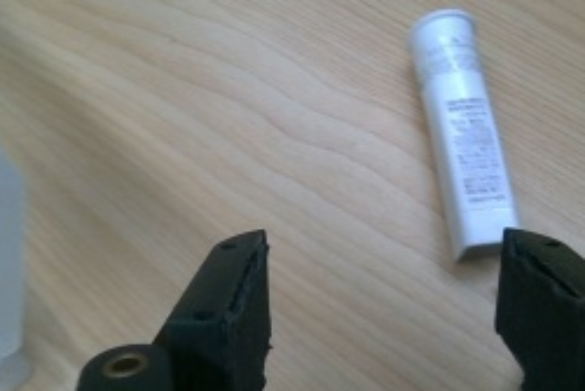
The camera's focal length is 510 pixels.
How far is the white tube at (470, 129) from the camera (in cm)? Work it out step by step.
Real size: about 2.0 cm
Opposite edges: (434, 137), (494, 125)
Size in pixels = sqrt((494 - 434)^2 + (137 - 125)^2) = 61 px
Depth = focal length * real size / size in pixels = 510 * 2.0 / 61 = 16.7 cm
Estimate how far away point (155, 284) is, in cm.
17.6
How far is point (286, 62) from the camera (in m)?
0.208
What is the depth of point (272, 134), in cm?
19.6
